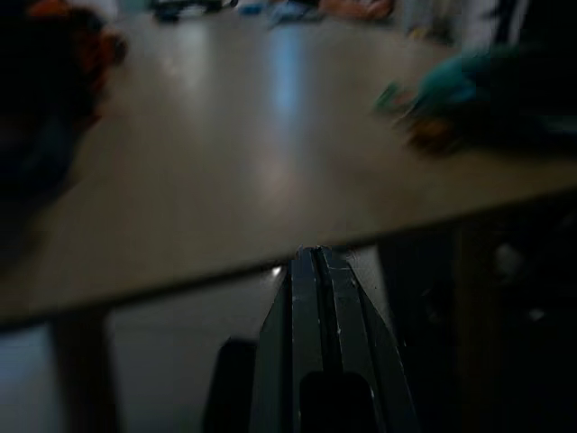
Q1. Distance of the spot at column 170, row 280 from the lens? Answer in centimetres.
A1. 22

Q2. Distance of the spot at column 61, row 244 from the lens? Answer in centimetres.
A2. 24

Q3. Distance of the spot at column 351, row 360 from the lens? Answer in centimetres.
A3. 7

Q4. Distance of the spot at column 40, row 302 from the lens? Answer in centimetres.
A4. 21

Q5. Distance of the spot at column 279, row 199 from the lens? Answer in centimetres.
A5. 29

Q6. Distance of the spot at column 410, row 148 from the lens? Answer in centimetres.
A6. 35

